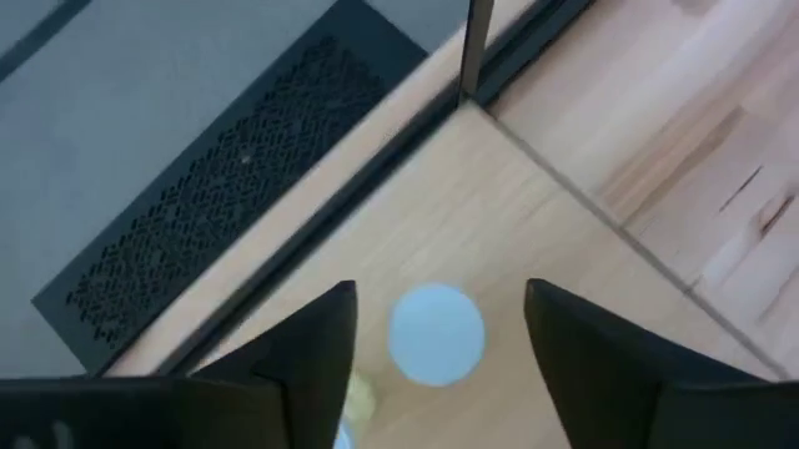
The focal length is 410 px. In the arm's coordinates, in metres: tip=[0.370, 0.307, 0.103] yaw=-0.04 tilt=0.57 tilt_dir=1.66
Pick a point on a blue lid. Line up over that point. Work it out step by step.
Blue lid: at (436, 332)
Where the gripper would land: (440, 298)
Offset right in the image ≈ -0.001 m
Offset up in the image ≈ -0.009 m
Image right, in the arm's axes = (cos(yaw), sin(yaw)) = (cos(-0.04), sin(-0.04)) = (0.999, -0.040)
Image up, in the arm's axes = (-sin(yaw), cos(yaw)) = (0.040, 0.999)
Move = offset right * image right + offset up * image up = -0.001 * (0.999, -0.040) + (-0.009) * (0.040, 0.999) = (-0.001, -0.009) m
Goal = tip + move = (0.370, 0.307) + (-0.001, -0.009) = (0.369, 0.298) m
Length of the move = sqrt((-0.001)^2 + (-0.009)^2) = 0.009 m
Lined up before moving (within 0.02 m)? 0.009 < 0.02, so yes
